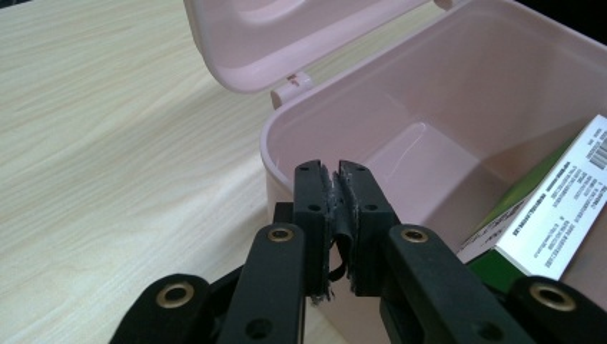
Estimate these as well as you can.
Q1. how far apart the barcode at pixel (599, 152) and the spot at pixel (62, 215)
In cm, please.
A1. 36.5 cm

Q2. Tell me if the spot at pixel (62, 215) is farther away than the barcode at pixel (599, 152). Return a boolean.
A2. true

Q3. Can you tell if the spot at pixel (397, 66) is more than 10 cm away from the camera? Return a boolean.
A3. true

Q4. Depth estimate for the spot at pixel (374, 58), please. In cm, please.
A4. 16.8 cm

